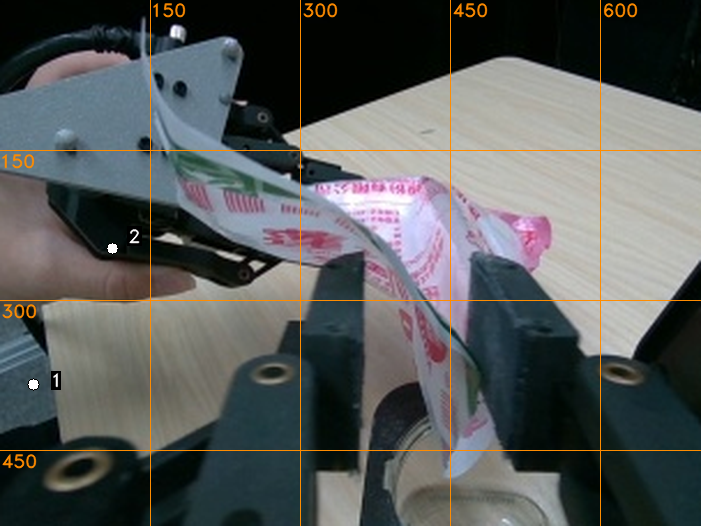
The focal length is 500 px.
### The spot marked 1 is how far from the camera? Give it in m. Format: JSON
{"answer_m": 1.25}

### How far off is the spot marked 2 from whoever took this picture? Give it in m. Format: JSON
{"answer_m": 0.20}

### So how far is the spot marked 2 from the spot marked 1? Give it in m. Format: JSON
{"answer_m": 1.28}

